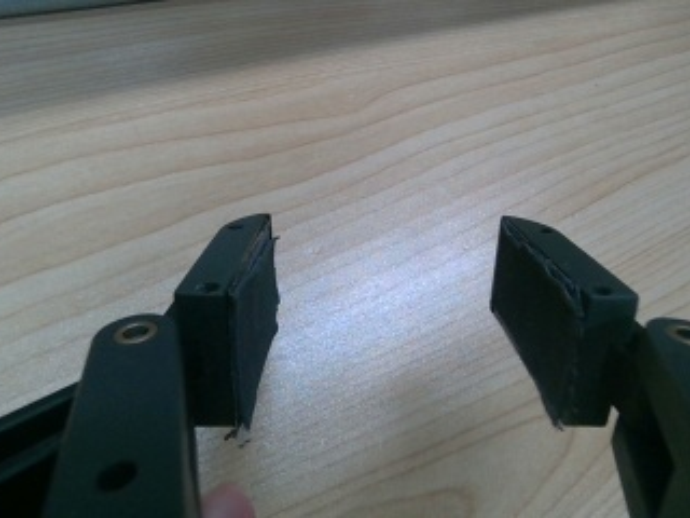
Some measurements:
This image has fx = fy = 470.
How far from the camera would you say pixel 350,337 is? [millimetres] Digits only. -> 127
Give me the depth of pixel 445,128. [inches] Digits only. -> 7
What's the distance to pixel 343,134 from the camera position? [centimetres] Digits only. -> 16
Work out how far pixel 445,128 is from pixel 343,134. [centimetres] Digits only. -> 4
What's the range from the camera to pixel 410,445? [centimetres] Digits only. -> 12
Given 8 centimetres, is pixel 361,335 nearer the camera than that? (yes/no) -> No.
